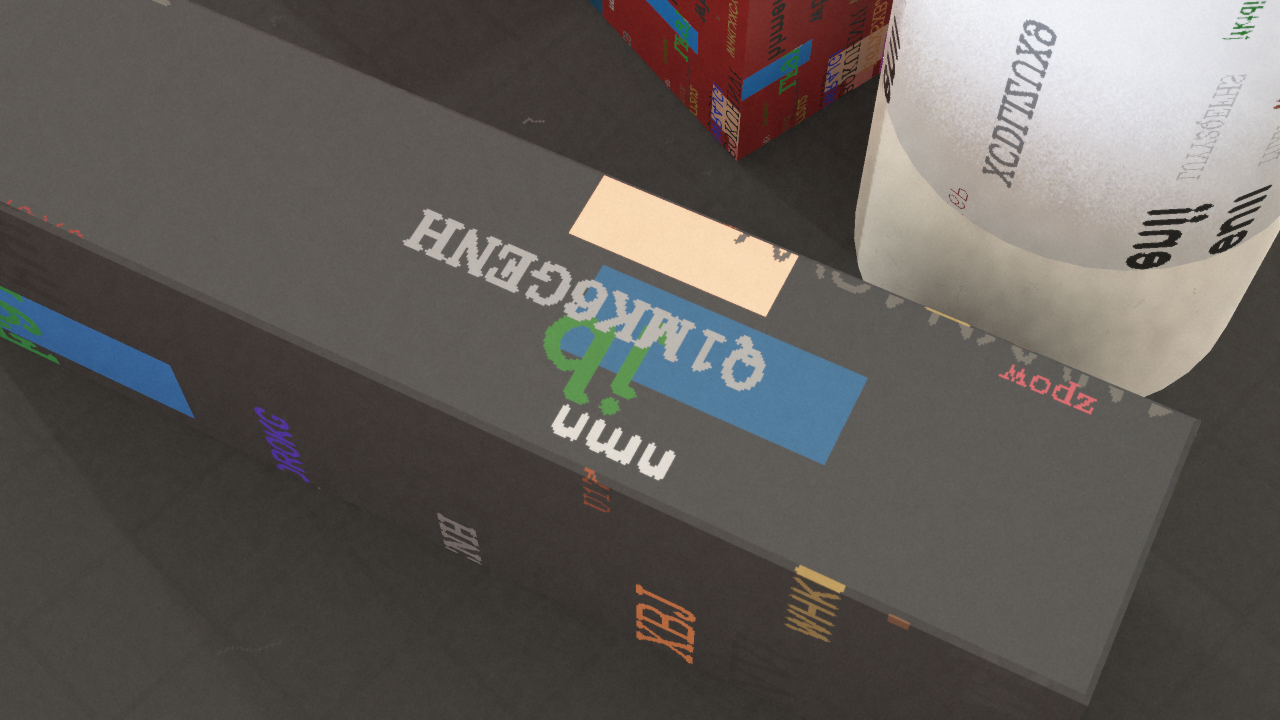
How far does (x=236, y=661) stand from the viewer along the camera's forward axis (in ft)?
0.840

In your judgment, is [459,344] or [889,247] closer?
[459,344]

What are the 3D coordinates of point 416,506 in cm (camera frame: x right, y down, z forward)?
(-3.1, 2.0, 25.5)

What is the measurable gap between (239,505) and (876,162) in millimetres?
104

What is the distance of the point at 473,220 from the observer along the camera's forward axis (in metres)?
0.234

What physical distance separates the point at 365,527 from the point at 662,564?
5.6 centimetres

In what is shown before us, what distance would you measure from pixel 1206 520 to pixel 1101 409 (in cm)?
5.5

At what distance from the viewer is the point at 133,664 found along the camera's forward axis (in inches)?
10.08

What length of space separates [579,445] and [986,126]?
6.3 cm

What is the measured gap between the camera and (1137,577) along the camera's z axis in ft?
0.693

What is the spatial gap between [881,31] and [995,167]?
2.70 inches

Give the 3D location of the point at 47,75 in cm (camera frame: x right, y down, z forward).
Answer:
(-7.9, -3.8, 24.5)

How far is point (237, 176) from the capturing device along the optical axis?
237 mm

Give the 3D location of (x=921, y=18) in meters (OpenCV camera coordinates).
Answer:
(0.035, -0.042, 0.228)

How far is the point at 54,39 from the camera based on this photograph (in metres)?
0.248

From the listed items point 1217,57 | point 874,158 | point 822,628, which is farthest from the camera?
point 874,158

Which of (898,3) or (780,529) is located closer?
(780,529)

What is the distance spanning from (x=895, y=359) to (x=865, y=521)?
22 mm

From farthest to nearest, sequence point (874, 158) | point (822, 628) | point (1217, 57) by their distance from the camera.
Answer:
point (874, 158)
point (822, 628)
point (1217, 57)

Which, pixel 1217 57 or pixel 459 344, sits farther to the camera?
pixel 459 344

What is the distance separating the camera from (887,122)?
25.3 centimetres

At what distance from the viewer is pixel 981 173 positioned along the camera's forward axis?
234 millimetres

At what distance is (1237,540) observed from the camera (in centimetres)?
26.5
